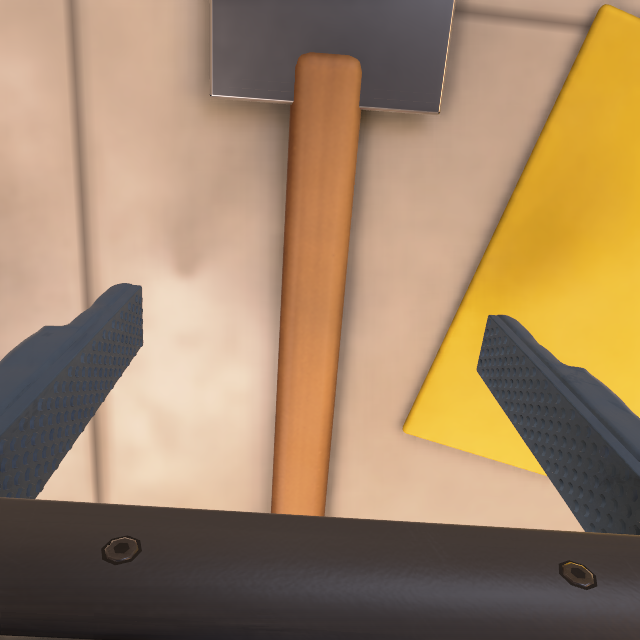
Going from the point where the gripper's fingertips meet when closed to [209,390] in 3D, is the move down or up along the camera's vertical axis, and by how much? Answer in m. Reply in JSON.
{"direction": "down", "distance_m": 0.031}

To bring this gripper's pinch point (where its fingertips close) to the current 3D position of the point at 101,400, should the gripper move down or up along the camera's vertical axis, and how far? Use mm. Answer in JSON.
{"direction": "down", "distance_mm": 21}

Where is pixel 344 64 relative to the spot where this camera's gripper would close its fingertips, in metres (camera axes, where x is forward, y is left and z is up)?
(-0.004, -0.011, 0.099)

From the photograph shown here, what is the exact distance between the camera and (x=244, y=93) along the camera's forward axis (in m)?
0.209

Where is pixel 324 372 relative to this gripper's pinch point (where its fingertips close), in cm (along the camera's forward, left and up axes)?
(4.0, -0.4, -2.0)

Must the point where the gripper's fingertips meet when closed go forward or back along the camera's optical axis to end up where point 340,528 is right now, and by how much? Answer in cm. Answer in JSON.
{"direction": "back", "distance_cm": 13.3}

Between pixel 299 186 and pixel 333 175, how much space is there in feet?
0.047

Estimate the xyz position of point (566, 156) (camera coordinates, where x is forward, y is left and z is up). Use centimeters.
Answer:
(22.6, -10.2, 6.7)

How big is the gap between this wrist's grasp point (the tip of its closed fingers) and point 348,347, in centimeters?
5.4

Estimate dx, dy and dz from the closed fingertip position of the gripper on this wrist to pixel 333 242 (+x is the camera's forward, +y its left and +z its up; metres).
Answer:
(0.019, -0.007, 0.036)

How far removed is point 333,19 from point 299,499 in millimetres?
213

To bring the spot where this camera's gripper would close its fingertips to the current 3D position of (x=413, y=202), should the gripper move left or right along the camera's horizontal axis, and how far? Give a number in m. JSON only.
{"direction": "right", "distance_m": 0.042}

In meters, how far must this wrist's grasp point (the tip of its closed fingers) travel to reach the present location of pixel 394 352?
0.066

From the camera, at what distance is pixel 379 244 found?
0.242 m

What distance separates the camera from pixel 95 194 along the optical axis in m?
0.232

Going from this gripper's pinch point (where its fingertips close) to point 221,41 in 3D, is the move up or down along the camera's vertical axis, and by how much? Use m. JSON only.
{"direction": "up", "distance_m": 0.107}

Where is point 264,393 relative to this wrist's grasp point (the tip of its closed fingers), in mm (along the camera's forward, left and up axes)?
(59, 25, -32)

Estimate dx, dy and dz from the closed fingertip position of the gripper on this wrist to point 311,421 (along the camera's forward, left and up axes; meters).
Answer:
(0.049, 0.002, -0.044)

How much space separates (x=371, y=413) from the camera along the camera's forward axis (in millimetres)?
273

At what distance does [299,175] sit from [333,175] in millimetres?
14
